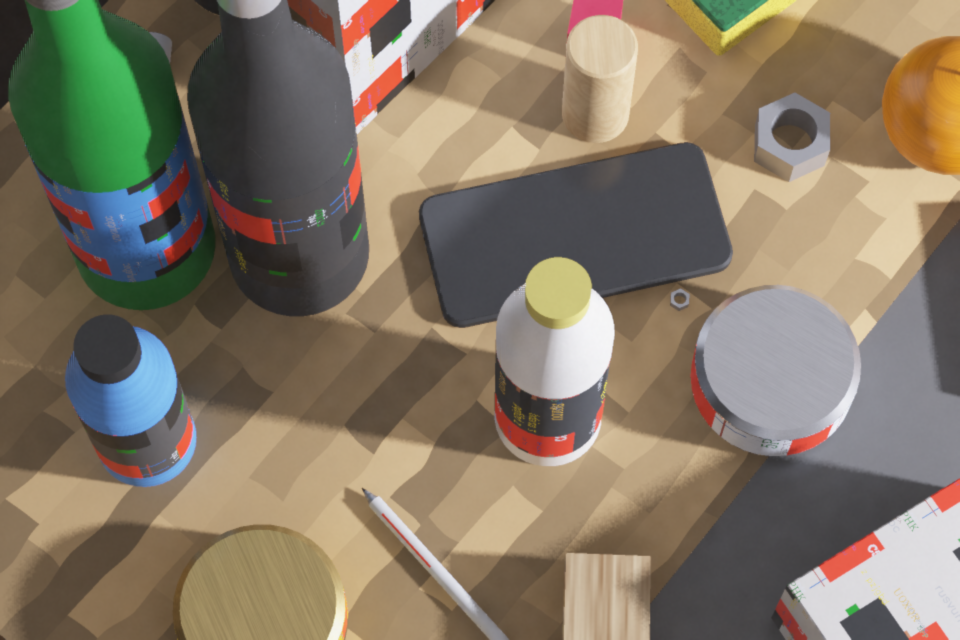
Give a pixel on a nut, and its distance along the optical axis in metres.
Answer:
(675,304), 1.219 metres

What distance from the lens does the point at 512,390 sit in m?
1.107

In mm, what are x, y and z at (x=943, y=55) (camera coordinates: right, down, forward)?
(243, -138, 1204)

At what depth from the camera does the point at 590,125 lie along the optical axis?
123.8 centimetres

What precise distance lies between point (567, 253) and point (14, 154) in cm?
30.7

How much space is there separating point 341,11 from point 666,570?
0.326 m

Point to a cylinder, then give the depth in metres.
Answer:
(599, 78), 1.186 metres

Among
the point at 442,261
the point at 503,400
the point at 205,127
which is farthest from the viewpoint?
the point at 442,261

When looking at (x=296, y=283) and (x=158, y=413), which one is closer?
(x=158, y=413)

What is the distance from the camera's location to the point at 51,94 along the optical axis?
102.5 cm

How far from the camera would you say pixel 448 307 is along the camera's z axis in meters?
1.215

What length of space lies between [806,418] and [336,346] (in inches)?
9.81

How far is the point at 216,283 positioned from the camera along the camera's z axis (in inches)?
48.37

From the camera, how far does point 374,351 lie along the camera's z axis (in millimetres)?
1215

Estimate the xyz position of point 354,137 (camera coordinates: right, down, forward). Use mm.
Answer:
(-60, -87, 1094)

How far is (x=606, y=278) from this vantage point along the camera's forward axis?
4.005 ft

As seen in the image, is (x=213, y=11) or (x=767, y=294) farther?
(x=213, y=11)

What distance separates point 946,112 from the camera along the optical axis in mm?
1195

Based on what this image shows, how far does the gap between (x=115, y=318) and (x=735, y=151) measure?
1.220ft
